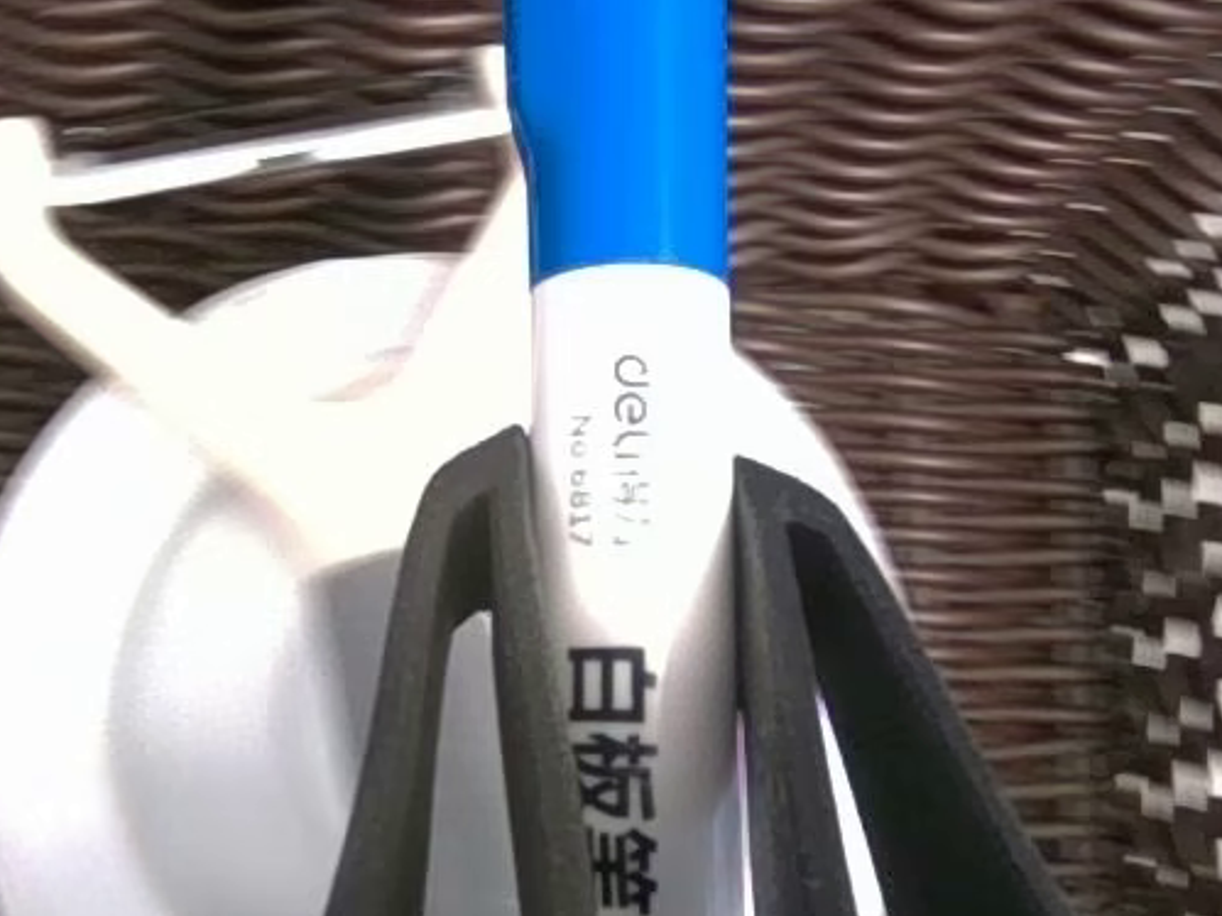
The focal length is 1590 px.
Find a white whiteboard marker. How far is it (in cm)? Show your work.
Position in the image: (618, 50)
Edges: (548, 524), (729, 520)
Apparent size = √((729 - 548)² + (524 - 520)²) = 181 px
Real size ≈ 1.7 cm
Distance = focal length · real size / apparent size = 1590 · 1.7 / 181 = 14.9 cm
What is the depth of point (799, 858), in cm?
11.3
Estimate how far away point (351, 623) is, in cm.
16.7
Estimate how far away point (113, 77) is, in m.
0.20
